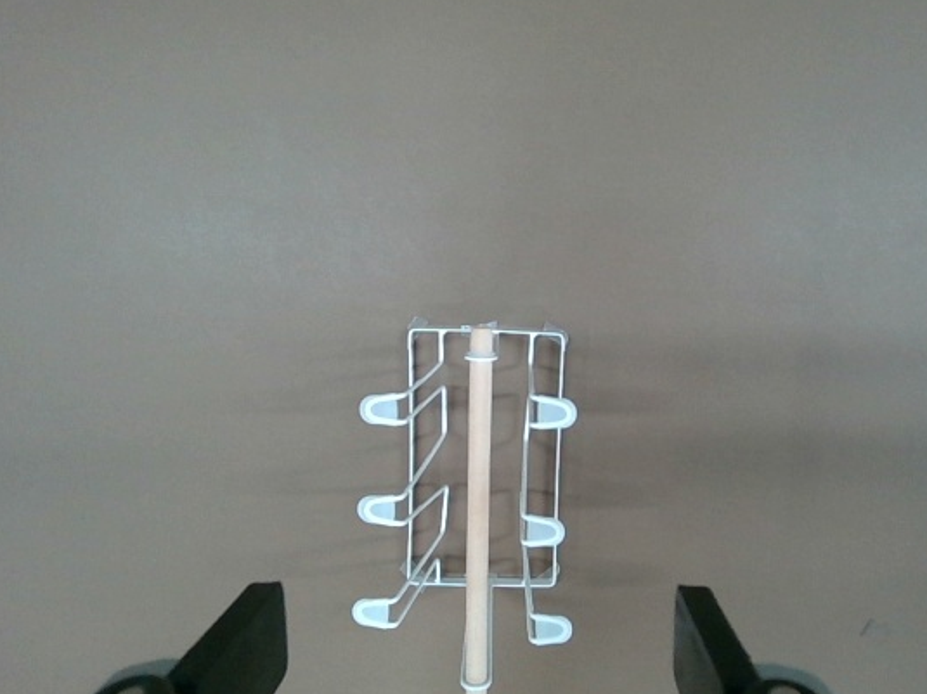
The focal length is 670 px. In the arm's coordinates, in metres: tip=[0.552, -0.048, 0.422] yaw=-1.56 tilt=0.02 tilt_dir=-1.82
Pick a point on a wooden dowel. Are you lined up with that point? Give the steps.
Wooden dowel: pixel (479, 409)
Spot straight below the gripper: (500, 399)
Error right in the picture ≈ -0.011 m
Error up in the picture ≈ 0.018 m
Picture right, in the arm's axes = (cos(yaw), sin(yaw)) = (cos(-1.56), sin(-1.56)) = (0.011, -1.000)
Picture up, in the arm's axes = (-sin(yaw), cos(yaw)) = (1.000, 0.011)
Move = error right × picture right + error up × picture up = -0.011 × (0.011, -1.000) + 0.018 × (1.000, 0.011) = (0.018, 0.011) m
Target = tip + move = (0.552, -0.048) + (0.018, 0.011) = (0.570, -0.037) m
Distance to move = √(0.018² + 0.011²) = 0.021 m
Lined up (within 0.02 m)? 0.021 ≥ 0.02, so no
